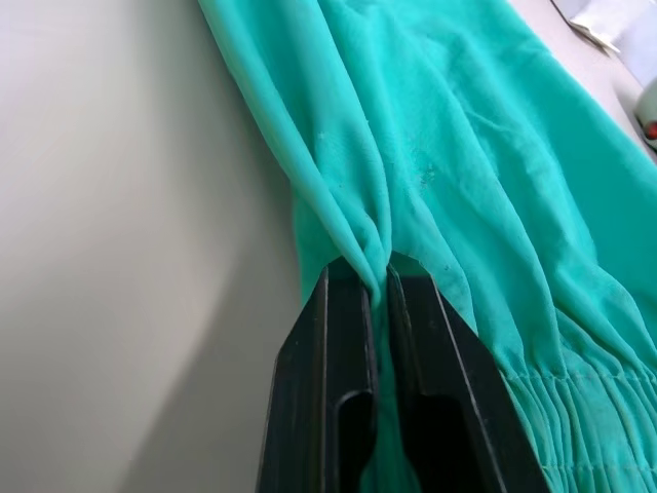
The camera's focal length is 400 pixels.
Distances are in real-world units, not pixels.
The point at (607, 325) lies at a distance from the point at (156, 422) of about 11.9 cm.
Measured from the camera, the point at (112, 47) is 12.3 cm away.
Relative to the camera, the point at (481, 247) sits at a depth of 11.4 cm.
